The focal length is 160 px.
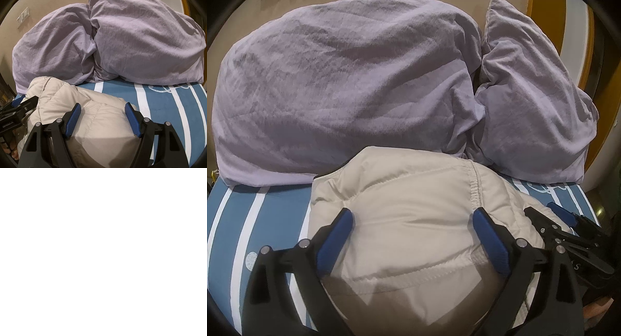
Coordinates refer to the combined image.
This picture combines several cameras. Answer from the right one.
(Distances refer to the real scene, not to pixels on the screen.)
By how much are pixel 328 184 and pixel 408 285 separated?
0.113 meters

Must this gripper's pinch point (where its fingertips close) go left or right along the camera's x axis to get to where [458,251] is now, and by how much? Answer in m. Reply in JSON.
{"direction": "right", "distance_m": 0.031}

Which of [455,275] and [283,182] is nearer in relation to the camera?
[455,275]

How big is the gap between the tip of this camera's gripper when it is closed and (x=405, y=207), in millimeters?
19

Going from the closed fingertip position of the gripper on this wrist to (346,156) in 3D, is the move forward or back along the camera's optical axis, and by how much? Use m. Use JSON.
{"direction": "forward", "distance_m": 0.082}

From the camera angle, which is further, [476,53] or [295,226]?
[476,53]

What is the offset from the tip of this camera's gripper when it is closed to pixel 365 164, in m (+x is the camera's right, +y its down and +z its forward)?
(-0.043, -0.039, 0.006)

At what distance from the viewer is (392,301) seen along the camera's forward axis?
0.075 m

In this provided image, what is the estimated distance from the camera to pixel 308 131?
0.170 metres

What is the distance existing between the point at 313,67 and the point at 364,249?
209mm

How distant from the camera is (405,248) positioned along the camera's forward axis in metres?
0.097

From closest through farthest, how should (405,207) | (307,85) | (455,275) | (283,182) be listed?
(455,275), (405,207), (307,85), (283,182)

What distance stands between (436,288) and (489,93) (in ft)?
0.951

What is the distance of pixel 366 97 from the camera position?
17.4 cm

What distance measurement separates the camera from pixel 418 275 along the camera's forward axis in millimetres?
86

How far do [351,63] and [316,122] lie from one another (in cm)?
8.8

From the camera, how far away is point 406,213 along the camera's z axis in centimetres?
11.1

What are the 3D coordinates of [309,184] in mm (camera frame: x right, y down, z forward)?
(-179, 26, 231)

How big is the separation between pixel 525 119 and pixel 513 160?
3.45 inches

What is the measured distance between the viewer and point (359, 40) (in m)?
0.139

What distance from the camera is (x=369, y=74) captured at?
6.54 inches

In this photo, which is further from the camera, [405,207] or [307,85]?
[307,85]

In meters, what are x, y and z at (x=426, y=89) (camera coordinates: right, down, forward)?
(0.019, -0.114, 0.207)

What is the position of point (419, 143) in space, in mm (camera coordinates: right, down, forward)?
(9, -40, 244)

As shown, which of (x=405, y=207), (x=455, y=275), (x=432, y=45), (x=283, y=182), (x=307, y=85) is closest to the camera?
(x=455, y=275)

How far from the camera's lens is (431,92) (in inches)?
8.29

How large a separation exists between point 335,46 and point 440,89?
0.161 m
